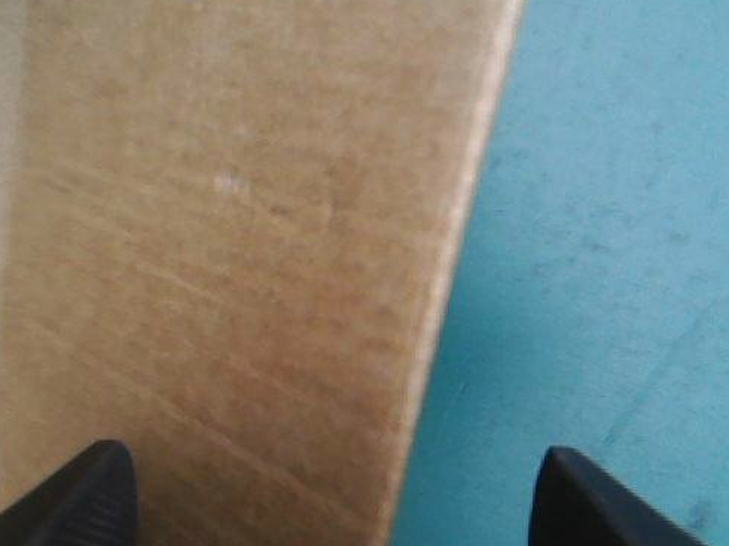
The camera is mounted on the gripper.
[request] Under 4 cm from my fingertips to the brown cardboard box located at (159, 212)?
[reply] Nope
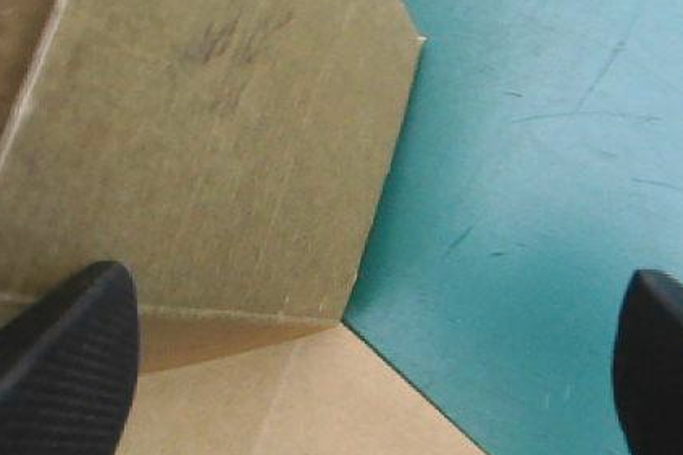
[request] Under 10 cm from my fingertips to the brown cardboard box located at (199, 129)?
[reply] Yep
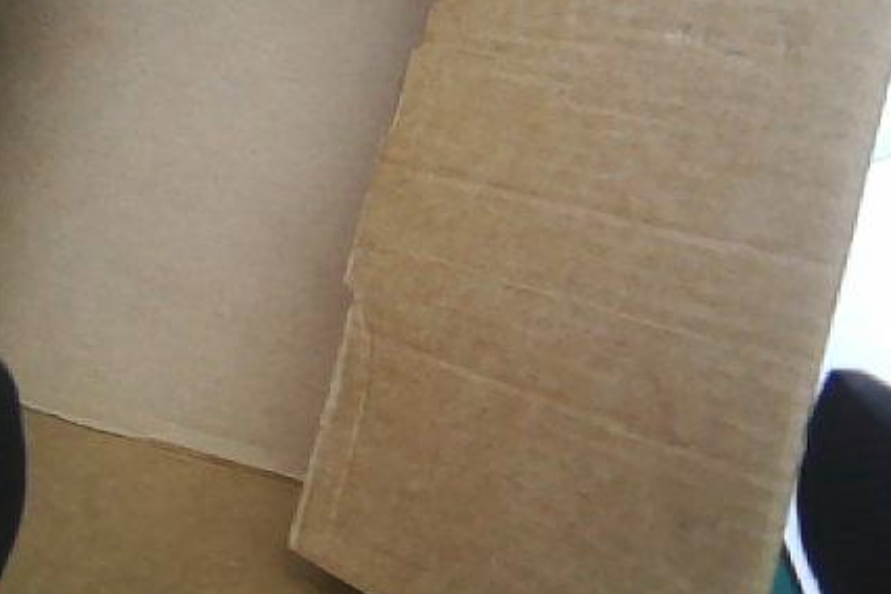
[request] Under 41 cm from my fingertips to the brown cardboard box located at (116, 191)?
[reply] Yep
